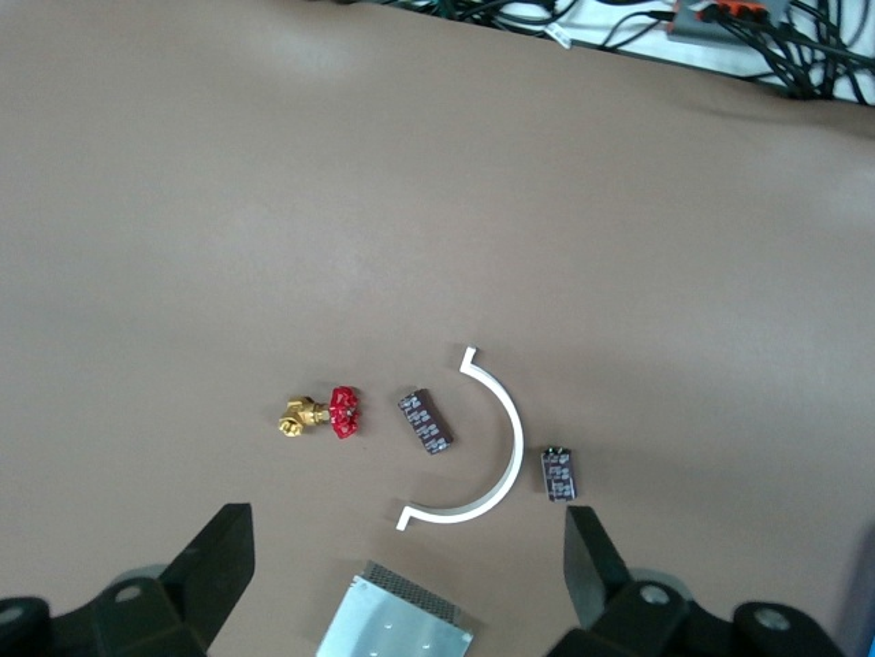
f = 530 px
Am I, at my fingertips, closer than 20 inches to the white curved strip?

yes

